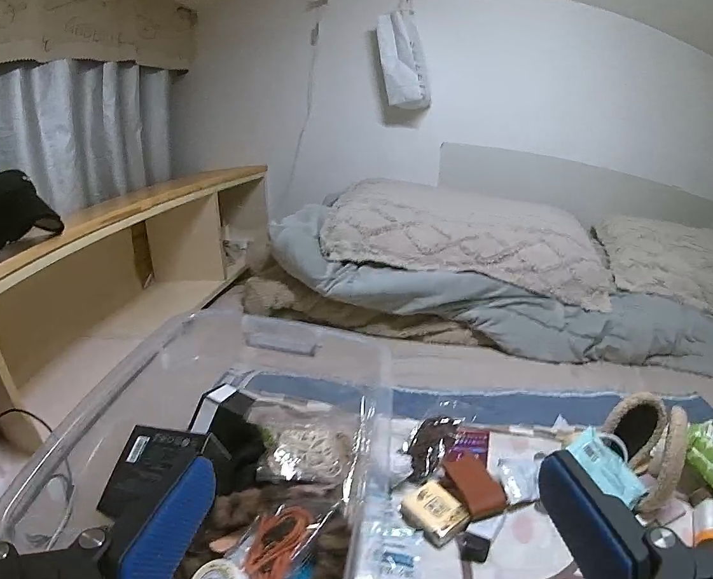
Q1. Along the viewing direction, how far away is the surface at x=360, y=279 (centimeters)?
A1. 81.8 centimeters from the camera.

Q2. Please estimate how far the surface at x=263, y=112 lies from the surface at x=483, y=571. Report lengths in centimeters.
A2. ~130.6 centimeters

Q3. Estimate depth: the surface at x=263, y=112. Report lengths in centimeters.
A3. The surface at x=263, y=112 sits about 117.1 centimeters away.

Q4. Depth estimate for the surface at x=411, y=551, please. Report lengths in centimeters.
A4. The depth is 36.2 centimeters.

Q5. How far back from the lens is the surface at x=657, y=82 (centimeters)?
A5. Estimated at 89.5 centimeters.

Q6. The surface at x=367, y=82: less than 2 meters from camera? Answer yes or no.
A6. Yes

